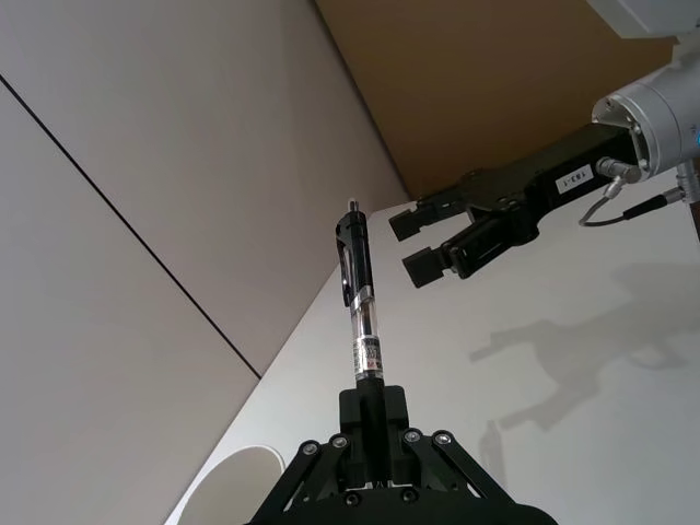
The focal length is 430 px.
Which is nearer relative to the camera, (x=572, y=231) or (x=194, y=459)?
(x=194, y=459)

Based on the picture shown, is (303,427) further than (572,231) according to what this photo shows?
No

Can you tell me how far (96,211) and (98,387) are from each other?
184 millimetres

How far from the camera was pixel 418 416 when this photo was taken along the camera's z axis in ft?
1.37

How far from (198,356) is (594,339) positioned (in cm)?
43.7

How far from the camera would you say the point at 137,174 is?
50.0cm

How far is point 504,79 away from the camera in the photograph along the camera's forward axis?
714mm

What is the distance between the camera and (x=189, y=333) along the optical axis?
1.715ft

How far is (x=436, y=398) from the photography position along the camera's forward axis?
427 mm

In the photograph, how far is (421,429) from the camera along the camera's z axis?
0.40 m

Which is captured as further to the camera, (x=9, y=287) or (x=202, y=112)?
(x=202, y=112)

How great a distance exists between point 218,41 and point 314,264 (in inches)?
14.27

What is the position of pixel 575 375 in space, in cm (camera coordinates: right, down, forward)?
(19.9, 10.6, 38.0)

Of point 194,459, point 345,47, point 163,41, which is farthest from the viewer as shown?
point 345,47

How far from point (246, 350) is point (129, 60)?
388 mm

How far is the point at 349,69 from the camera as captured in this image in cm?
83.4

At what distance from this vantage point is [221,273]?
572mm

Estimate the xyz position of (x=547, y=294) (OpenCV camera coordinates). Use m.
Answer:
(0.218, 0.043, 0.479)

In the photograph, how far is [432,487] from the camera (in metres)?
0.13

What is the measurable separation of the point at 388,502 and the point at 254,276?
0.53m

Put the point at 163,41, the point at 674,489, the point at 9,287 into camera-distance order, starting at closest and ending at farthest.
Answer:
the point at 674,489 → the point at 9,287 → the point at 163,41

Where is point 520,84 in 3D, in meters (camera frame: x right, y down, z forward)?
(0.279, -0.284, 0.710)

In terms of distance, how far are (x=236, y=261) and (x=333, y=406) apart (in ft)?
0.78
